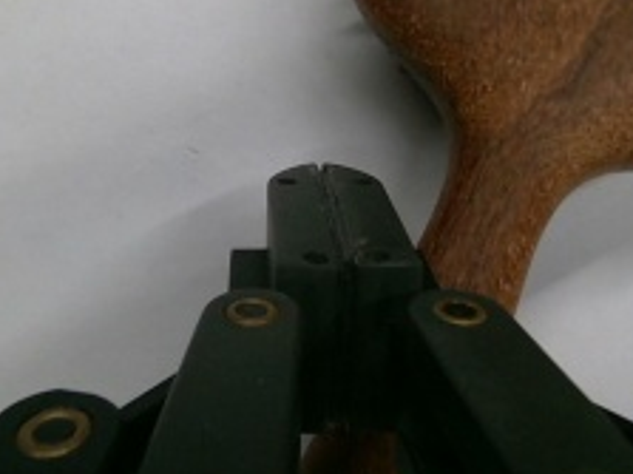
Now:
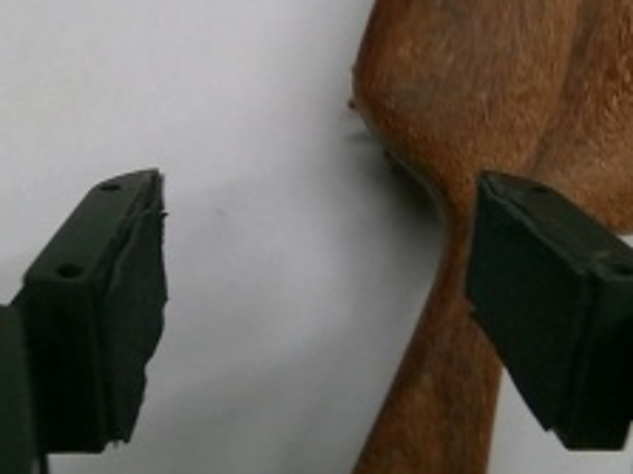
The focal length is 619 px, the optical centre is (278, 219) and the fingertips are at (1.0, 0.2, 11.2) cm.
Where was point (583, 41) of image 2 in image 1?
out of view
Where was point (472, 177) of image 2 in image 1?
[490, 84]
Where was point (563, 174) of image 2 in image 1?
[617, 84]
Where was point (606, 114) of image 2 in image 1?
out of view
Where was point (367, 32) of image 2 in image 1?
out of view
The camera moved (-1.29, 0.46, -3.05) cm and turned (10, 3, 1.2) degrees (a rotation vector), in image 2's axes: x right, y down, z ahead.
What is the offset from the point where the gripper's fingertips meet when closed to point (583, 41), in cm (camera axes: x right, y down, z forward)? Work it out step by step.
In image 1: out of view, so can't triangulate
Estimated depth ≈ 13.6 cm
Right of the camera = (x - centre x) * depth / focal length = (583 - 278) * 13.6 / 619 = 6.7 cm
Down from the camera = (y - centre y) * depth / focal length = (41 - 219) * 13.6 / 619 = -3.9 cm
From the fingertips = (right, down, depth) - fingertips = (6.7, -3.9, 13.6) - (1.0, 0.2, 11.2) = (5.7, -4.1, 2.4) cm
Between the fingers? no
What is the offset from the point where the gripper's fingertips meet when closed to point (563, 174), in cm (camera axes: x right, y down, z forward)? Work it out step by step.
In image 1: (617, 84)
Lens distortion: small
Without the rotation = (617, 84) rotated by (-10, -3, -1.2) degrees = (567, 190)
Disparity in y = 190 - 174 = 16 px
Pixels from centre = 190 - 219 = -29 px
Depth = (focal length * move down - pixels from centre * move ahead) / disparity = (619 * 0.46 - (-29) * (-3.05)) / 16 = (284.74 - 88.45) / 16 = 196.29 / 16 = 12.3 cm
Right of the camera = (x - centre x) * depth / focal length = (563 - 278) * 12.3 / 619 = 5.7 cm
Down from the camera = (y - centre y) * depth / focal length = (174 - 219) * 12.3 / 619 = -0.9 cm
From the fingertips = (right, down, depth) - fingertips = (5.7, -0.9, 12.3) - (1.0, 0.2, 11.2) = (4.7, -1.1, 1.1) cm
Between the fingers? maybe
